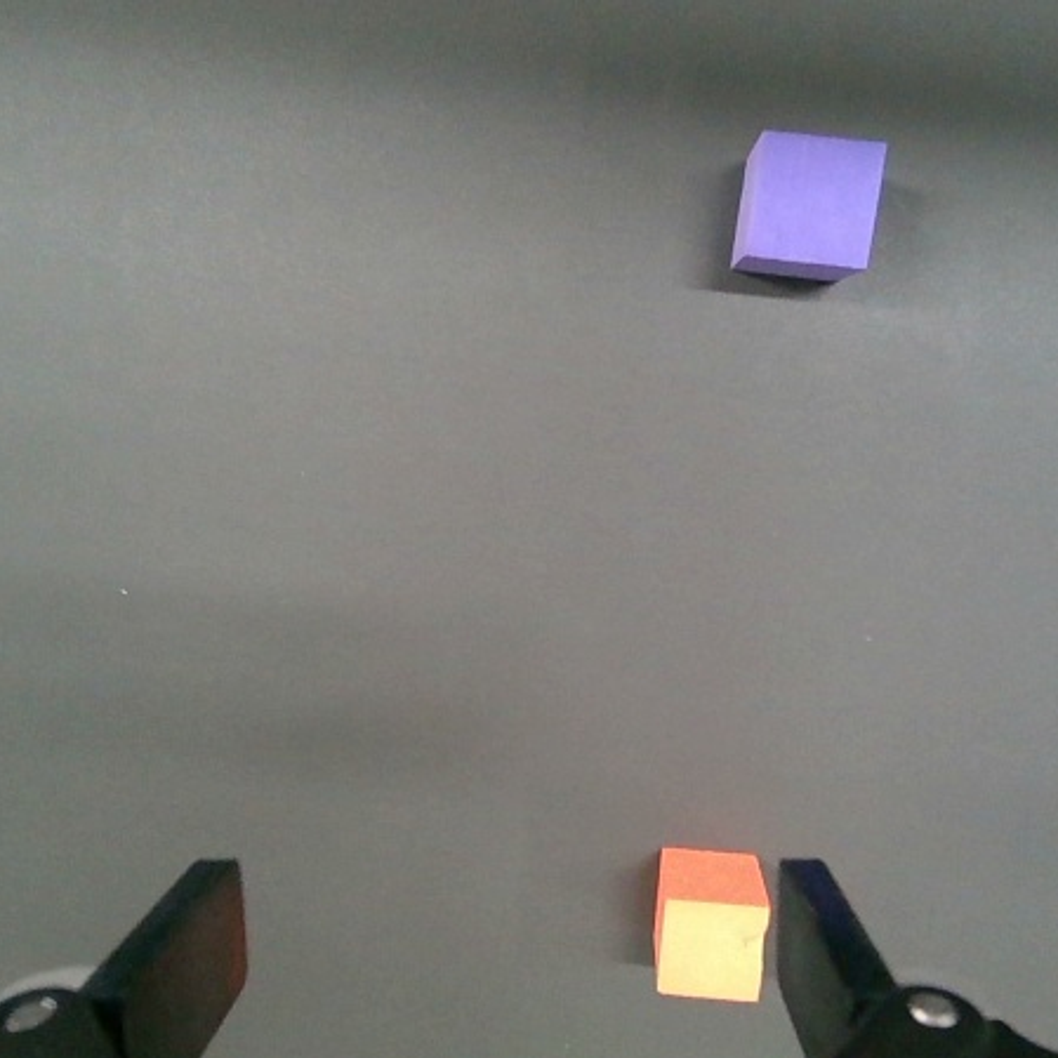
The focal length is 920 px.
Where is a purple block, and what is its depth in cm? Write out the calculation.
Pixel: (811, 206)
Endpoints: (800, 280), (816, 135)
Span in pixels = sqrt((816 - 800)**2 + (280 - 135)**2) = 146 px
True span ~ 7.0 cm
Distance from the camera = focal length * true span / span in pixels = 920 * 7.0 / 146 = 44.1 cm
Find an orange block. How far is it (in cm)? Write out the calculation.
Pixel: (712, 927)
Endpoints: (704, 997), (718, 852)
Span in pixels = sqrt((718 - 704)**2 + (997 - 852)**2) = 146 px
True span ~ 8.5 cm
Distance from the camera = focal length * true span / span in pixels = 920 * 8.5 / 146 = 53.6 cm
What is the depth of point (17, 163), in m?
0.533
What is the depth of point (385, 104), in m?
0.513
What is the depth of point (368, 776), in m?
0.593
